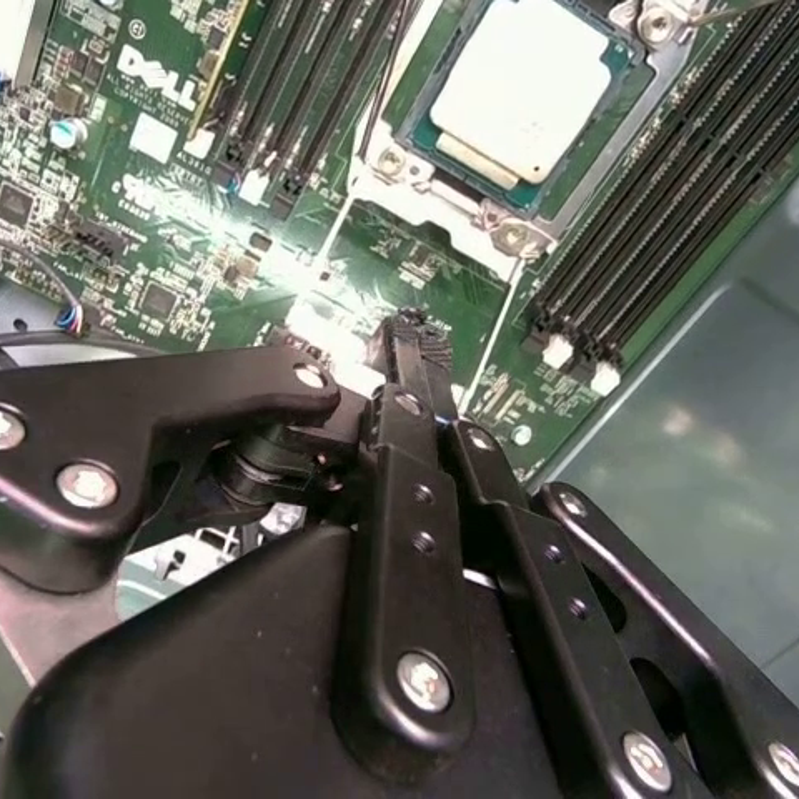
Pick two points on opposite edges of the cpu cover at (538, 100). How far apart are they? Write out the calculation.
Real size: about 4.2 cm
Endpoints: (461, 54), (581, 126)
Size in the image = sqrt((581 - 461)^2 + (126 - 54)^2) = 140 px
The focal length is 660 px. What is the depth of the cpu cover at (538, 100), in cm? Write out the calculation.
Depth = focal length * real size / size in the image = 660 * 4.2 / 140 = 19.8 cm
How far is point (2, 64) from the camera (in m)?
0.199
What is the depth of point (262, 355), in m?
0.116
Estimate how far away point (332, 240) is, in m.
0.227
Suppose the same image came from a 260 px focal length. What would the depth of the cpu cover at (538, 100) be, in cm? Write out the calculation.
Depth = focal length * real size / size in the image = 260 * 4.2 / 140 = 7.8 cm
